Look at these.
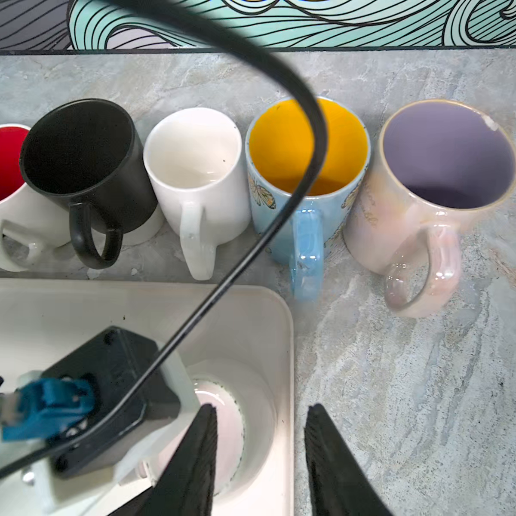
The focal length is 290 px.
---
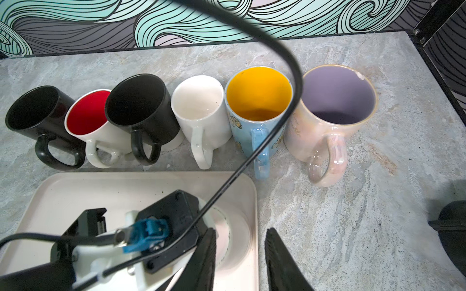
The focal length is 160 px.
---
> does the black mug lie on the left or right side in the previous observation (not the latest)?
left
